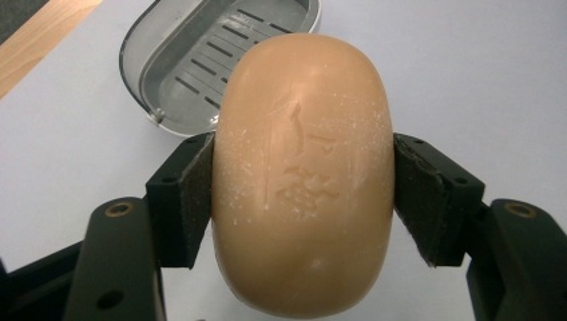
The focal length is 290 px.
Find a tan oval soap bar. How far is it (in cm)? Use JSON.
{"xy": [304, 157], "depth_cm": 7.6}
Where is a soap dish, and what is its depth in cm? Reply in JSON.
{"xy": [191, 36], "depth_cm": 19.8}
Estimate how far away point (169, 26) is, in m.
0.189
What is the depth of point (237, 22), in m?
0.200
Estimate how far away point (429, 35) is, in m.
0.223
